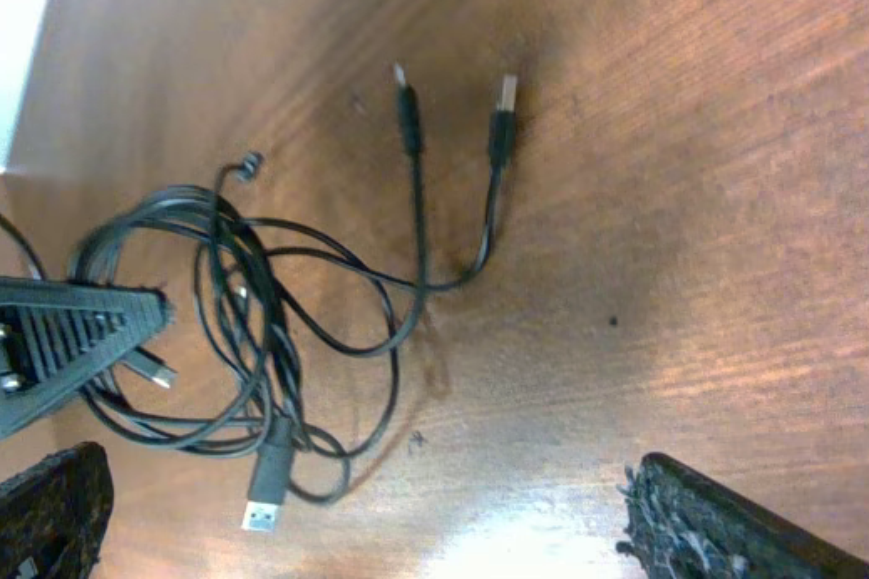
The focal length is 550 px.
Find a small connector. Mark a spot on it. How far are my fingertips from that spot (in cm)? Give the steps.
Where the fingertips would meet: pixel (375, 475), depth ≈ 9.5 cm
Small connector: pixel (272, 476), depth ≈ 21.6 cm
Forward = object depth - fingertip depth = 21.6 - 9.5 = 12.1 cm
Right of the fingertips ≈ -4.2 cm
Down from the fingertips ≈ 4.5 cm
Total distance = sqrt(forward^2 + right^2 + down^2) = sqrt(12.1^2 + (-4.2)^2 + 4.5^2) = 13.6 cm
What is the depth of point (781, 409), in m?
0.154
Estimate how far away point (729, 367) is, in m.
0.163
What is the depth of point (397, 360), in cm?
26.9
